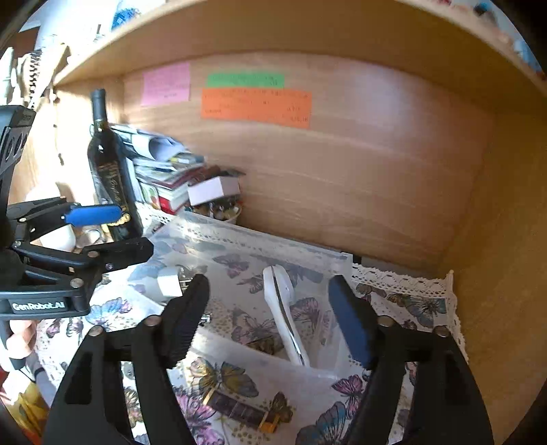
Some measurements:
1. At what distance from the camera does the spot at x=274, y=169 appear (centimeters)? Tell me briefly.
36.3 cm.
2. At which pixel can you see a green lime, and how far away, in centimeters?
There isn't a green lime in this view.
3. Tell me the distance between the camera and the spot at x=432, y=225. (in centimeters) Tell me briefly.
Roughly 30.0 cm.
